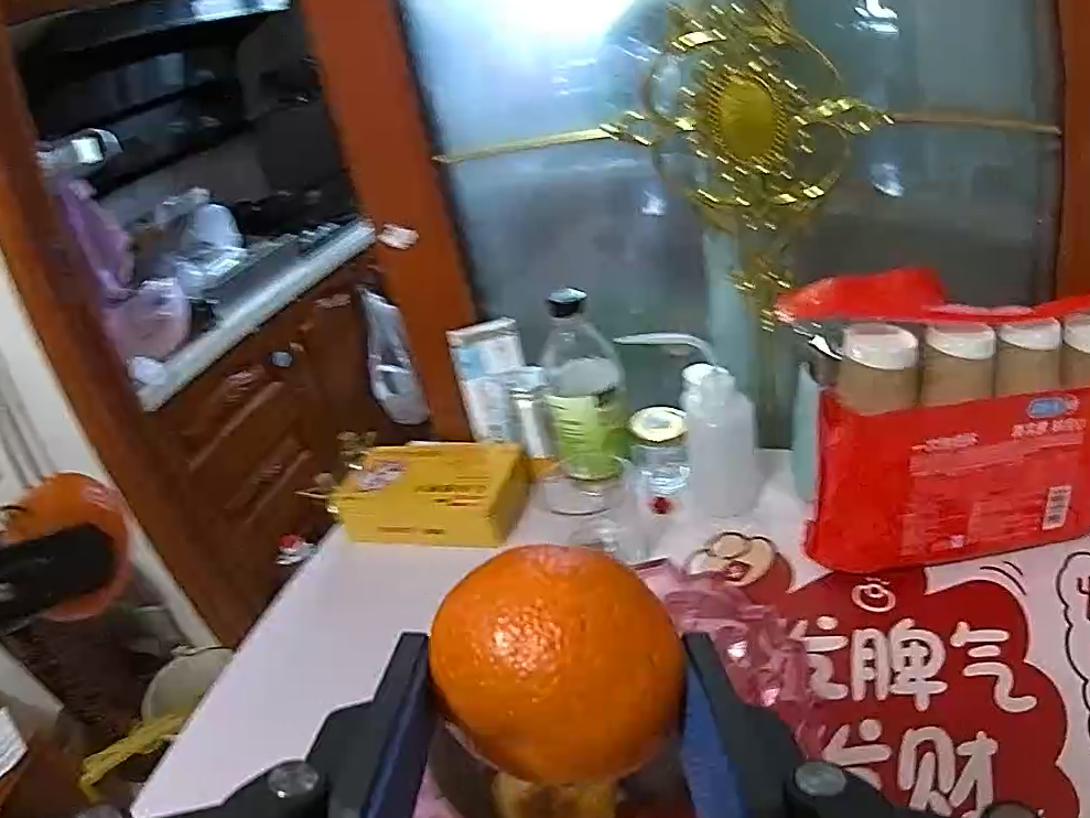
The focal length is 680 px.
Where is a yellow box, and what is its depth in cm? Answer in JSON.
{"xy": [438, 493], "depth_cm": 63.6}
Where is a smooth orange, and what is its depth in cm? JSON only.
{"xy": [553, 652], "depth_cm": 10.9}
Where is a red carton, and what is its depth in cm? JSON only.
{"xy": [1001, 473], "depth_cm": 43.2}
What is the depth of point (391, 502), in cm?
63.8
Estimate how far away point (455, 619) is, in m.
0.114
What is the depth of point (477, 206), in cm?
64.2
